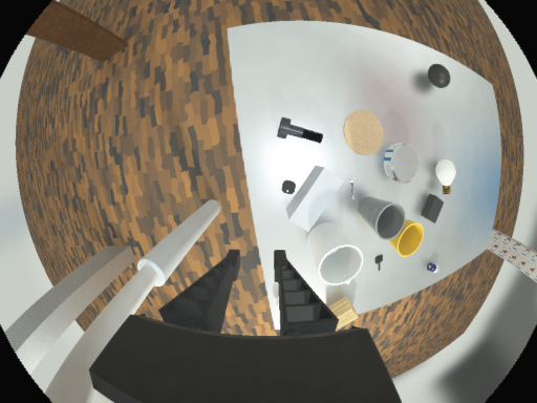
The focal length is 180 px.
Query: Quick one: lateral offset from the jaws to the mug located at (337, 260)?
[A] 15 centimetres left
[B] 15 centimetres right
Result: B
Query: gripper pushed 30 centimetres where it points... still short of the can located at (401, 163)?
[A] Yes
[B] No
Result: B
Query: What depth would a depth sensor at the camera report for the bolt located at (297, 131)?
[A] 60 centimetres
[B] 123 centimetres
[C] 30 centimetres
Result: C
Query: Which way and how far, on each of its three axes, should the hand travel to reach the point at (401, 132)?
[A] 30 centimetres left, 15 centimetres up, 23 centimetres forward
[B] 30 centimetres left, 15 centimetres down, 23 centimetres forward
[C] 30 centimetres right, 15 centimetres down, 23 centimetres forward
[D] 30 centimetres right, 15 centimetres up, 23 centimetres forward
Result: D
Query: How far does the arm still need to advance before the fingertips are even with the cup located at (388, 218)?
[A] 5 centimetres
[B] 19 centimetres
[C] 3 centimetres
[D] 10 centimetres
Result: B
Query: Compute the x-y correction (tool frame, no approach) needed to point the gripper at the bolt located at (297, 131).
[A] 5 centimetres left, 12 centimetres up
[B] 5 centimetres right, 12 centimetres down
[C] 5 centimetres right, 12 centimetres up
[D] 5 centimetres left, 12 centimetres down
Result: C
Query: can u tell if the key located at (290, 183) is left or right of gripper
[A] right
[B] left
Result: A
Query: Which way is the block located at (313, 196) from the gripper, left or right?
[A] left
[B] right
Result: B
